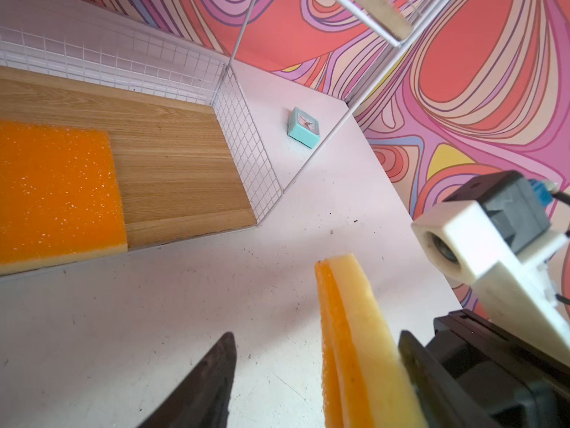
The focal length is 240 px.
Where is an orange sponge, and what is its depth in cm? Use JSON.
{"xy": [56, 204], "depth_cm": 18.6}
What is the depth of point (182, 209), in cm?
25.9
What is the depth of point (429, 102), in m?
0.638
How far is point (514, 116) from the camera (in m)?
0.516
